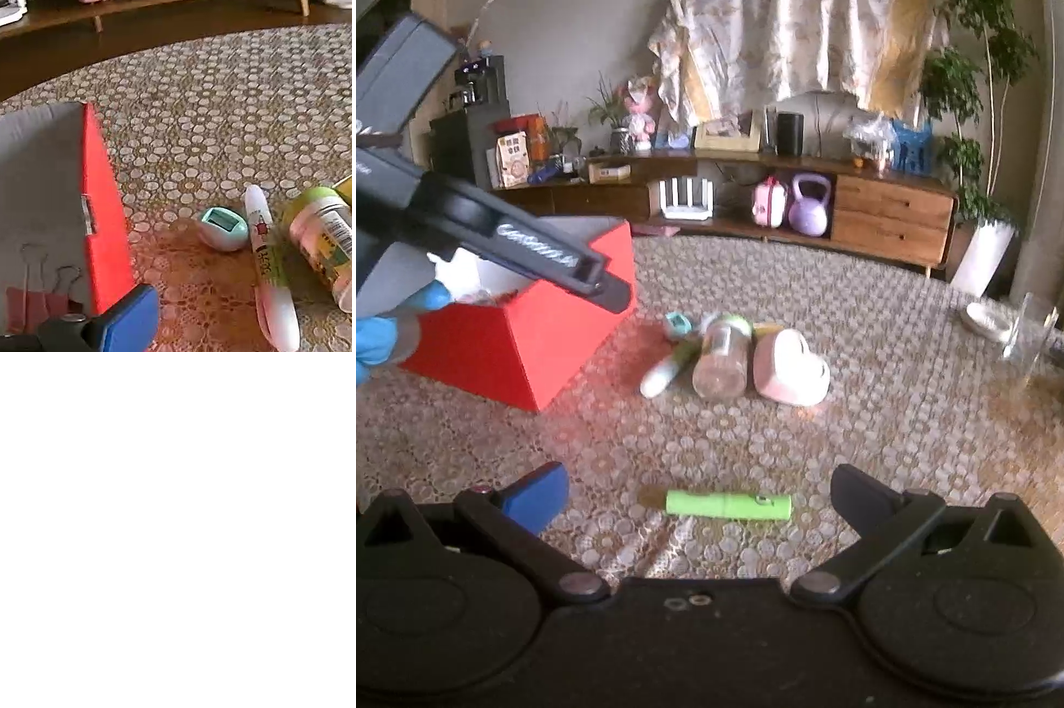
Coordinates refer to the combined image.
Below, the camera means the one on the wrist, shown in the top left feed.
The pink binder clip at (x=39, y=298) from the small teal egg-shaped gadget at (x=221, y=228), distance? 5.4 inches
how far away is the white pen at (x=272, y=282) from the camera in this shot 11.4 inches
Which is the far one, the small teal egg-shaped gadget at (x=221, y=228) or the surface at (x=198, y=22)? the surface at (x=198, y=22)
